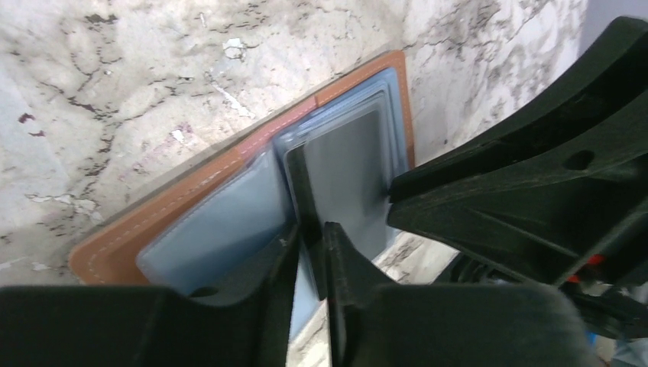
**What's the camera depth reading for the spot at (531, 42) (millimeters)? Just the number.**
317

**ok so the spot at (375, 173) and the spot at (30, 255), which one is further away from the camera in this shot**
spot at (375, 173)

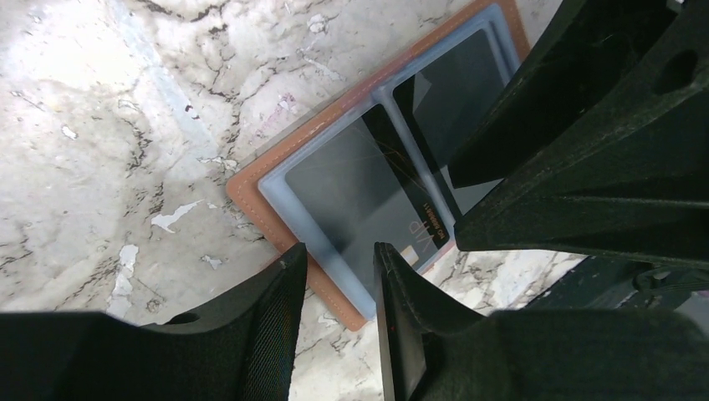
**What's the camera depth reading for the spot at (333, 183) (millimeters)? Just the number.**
158

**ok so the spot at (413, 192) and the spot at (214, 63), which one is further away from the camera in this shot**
spot at (413, 192)

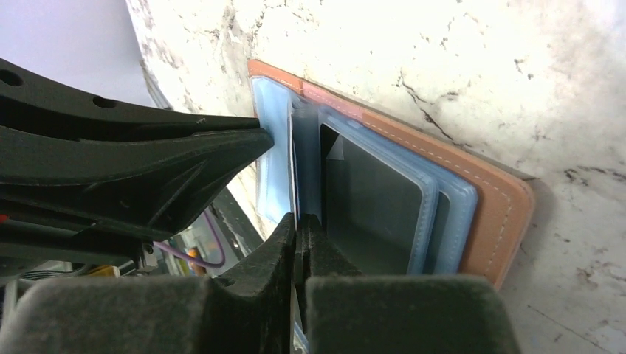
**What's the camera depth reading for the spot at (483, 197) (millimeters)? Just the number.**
79

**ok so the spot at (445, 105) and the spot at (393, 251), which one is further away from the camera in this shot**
spot at (393, 251)

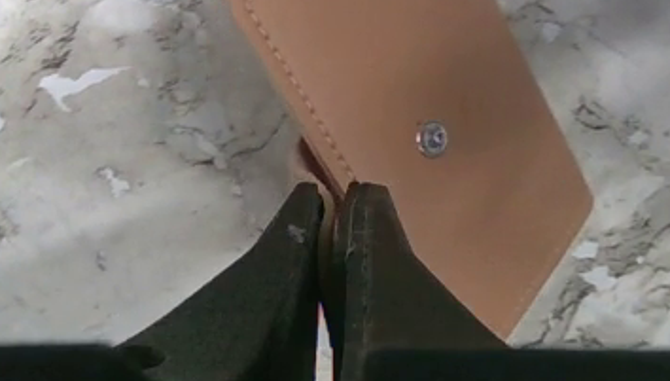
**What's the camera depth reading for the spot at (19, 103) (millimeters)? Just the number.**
194

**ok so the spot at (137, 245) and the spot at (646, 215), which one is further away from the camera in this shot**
spot at (646, 215)

